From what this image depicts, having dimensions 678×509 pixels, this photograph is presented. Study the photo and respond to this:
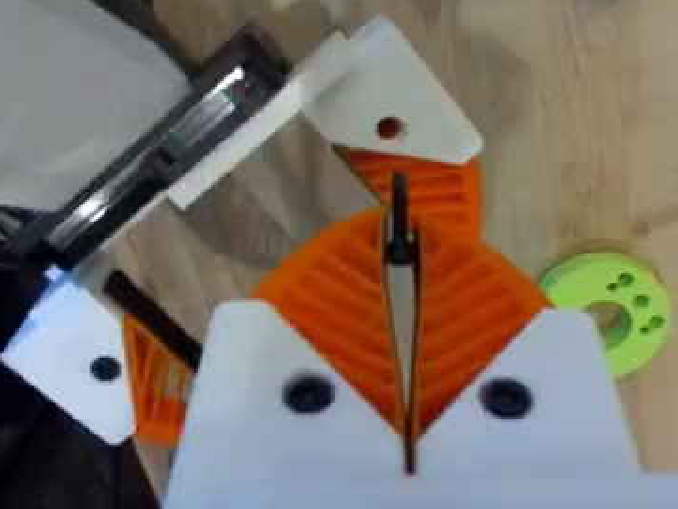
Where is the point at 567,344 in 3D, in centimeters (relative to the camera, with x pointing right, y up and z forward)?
(5.1, -2.0, 15.0)

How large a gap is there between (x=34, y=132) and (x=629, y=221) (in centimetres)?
35.1

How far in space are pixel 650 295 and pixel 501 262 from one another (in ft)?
0.931

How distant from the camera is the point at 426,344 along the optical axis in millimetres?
161

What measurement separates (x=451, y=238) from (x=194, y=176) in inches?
3.22

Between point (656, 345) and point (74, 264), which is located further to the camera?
point (656, 345)

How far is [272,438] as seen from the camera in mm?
133

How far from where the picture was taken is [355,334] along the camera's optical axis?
0.532 ft

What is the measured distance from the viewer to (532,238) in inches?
16.64

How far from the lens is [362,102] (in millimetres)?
218

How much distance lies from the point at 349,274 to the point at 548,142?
26.4cm

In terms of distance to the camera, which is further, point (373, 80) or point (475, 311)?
point (373, 80)

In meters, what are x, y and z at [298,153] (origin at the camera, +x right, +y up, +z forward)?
(-0.024, 0.060, 0.408)

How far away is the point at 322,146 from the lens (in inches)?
15.96

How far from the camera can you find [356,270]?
6.96 inches

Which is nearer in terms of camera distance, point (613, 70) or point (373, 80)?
point (373, 80)

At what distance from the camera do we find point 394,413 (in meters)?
0.144

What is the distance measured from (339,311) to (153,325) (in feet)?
0.370

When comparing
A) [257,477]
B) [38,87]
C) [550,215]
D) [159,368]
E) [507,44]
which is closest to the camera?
[257,477]

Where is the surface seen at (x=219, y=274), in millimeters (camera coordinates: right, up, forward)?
(-75, -12, 446)

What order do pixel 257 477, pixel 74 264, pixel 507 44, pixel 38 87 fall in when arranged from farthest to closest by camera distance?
pixel 507 44 > pixel 74 264 > pixel 38 87 > pixel 257 477

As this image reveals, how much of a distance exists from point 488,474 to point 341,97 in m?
0.131

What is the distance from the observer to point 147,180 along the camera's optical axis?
21.3 centimetres
